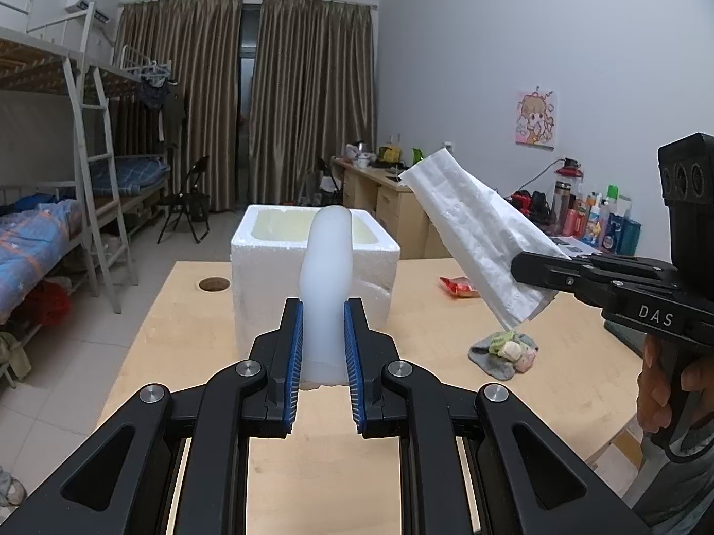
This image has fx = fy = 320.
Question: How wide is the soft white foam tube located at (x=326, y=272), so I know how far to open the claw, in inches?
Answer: About 0.8 inches.

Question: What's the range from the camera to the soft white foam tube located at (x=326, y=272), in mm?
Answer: Somewhere near 130 millimetres.

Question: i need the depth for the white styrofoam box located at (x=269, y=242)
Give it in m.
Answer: Its depth is about 0.316 metres.

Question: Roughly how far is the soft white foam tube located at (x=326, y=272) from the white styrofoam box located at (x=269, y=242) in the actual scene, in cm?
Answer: Looks like 19.4 centimetres.

